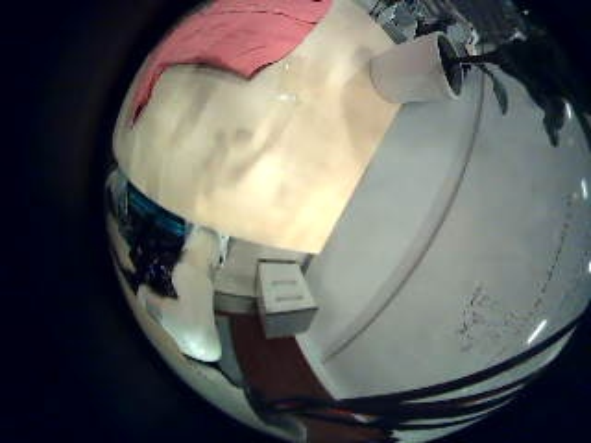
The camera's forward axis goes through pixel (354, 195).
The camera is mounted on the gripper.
Say how far point (422, 296) is from point (422, 270).
13.4 cm
Say how far point (434, 78) is from point (294, 237).
52.7 cm
Say how far point (457, 89) is from point (359, 287).
106.0 cm
